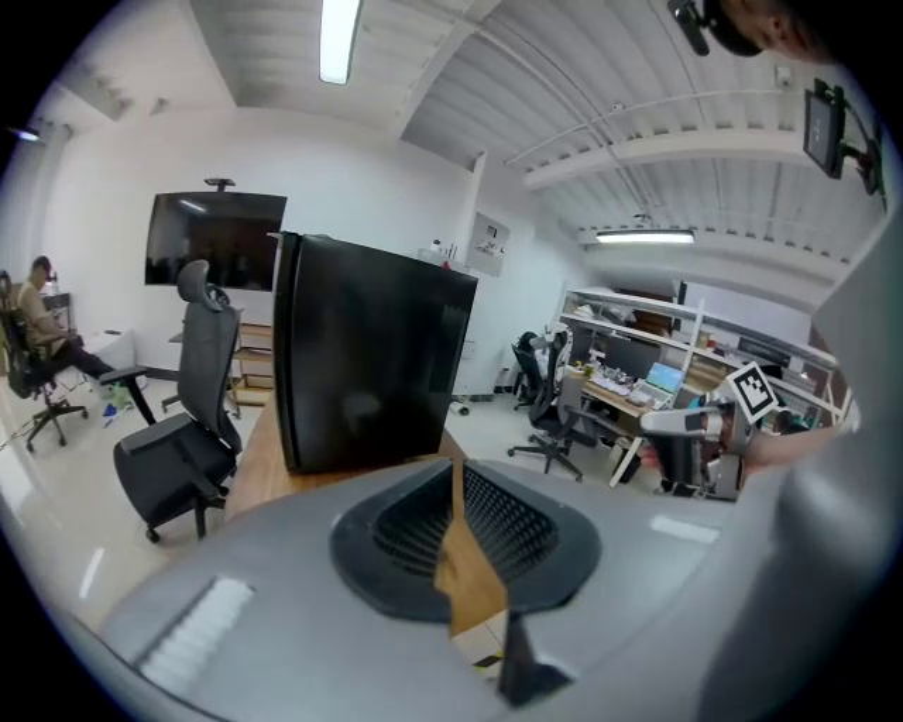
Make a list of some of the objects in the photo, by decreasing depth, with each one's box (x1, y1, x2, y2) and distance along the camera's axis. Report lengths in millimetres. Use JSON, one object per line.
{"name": "black monitor", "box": [570, 327, 594, 364], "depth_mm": 3171}
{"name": "black office chair", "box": [512, 343, 543, 410], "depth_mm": 2436}
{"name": "black monitor", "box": [604, 337, 662, 379], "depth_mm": 1941}
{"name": "wooden desk", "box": [583, 381, 650, 488], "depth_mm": 1833}
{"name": "black office chair", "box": [508, 334, 614, 481], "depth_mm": 1573}
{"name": "black monitor", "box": [274, 233, 477, 472], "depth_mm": 370}

